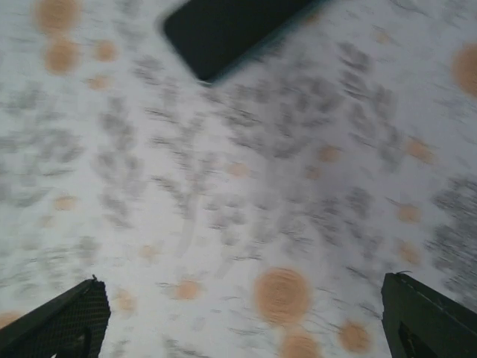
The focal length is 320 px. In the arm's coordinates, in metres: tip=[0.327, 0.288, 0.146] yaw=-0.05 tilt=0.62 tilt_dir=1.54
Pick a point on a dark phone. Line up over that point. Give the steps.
Dark phone: pixel (217, 30)
Where the gripper would land: (252, 263)
Offset right in the image ≈ -0.026 m
Offset up in the image ≈ 0.175 m
Image right, in the arm's axes = (cos(yaw), sin(yaw)) = (cos(-0.05), sin(-0.05)) = (0.999, -0.050)
Image up, in the arm's axes = (-sin(yaw), cos(yaw)) = (0.050, 0.999)
Move = offset right * image right + offset up * image up = -0.026 * (0.999, -0.050) + 0.175 * (0.050, 0.999) = (-0.017, 0.176) m
New position = tip + move = (0.327, 0.288) + (-0.017, 0.176) = (0.310, 0.464) m
Distance to move = sqrt((-0.017)^2 + 0.176^2) = 0.177 m
Lined up before the move (within 0.02 m)? 0.177 >= 0.02, so no
